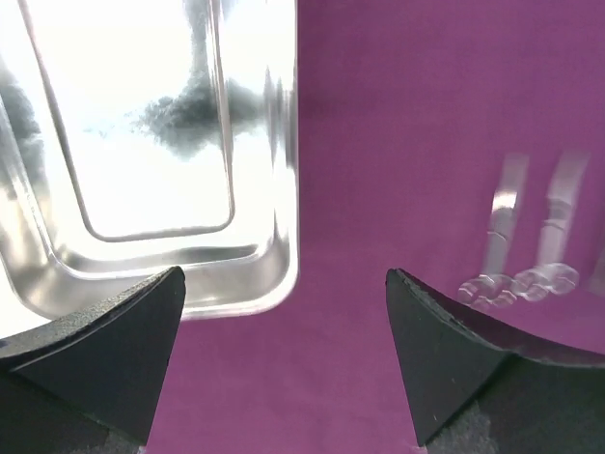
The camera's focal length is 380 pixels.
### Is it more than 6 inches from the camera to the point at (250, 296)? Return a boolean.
true

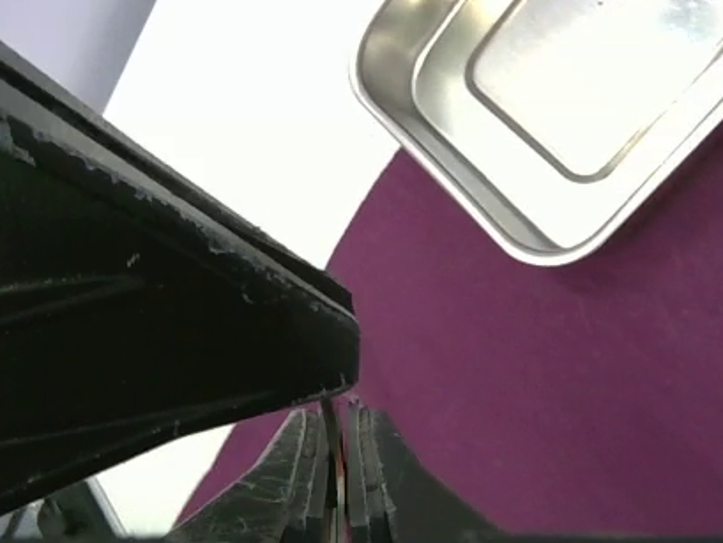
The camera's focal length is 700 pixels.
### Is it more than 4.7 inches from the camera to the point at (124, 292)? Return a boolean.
false

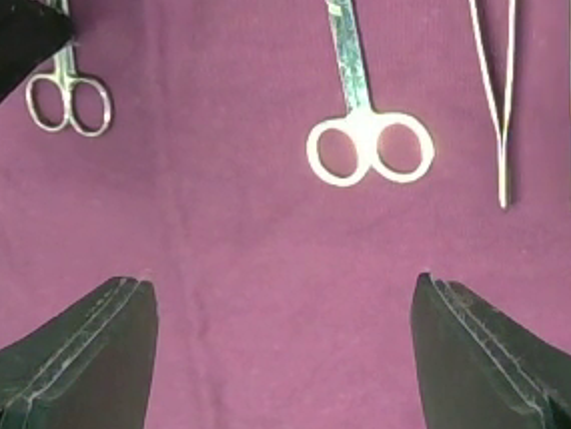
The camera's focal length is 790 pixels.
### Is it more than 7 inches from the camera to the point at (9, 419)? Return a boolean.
false

